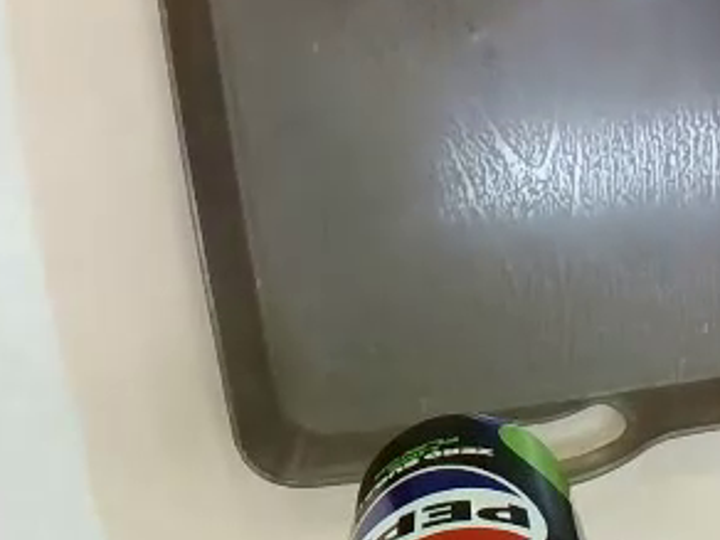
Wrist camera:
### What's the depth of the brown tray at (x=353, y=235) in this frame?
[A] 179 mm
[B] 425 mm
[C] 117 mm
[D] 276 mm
B

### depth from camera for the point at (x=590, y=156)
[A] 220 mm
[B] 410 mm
B

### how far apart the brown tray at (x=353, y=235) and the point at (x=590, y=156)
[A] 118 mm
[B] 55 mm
A

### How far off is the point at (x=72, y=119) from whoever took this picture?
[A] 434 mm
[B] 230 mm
A

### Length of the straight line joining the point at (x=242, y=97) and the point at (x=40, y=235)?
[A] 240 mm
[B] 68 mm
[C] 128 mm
C

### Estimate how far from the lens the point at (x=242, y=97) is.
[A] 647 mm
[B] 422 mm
B

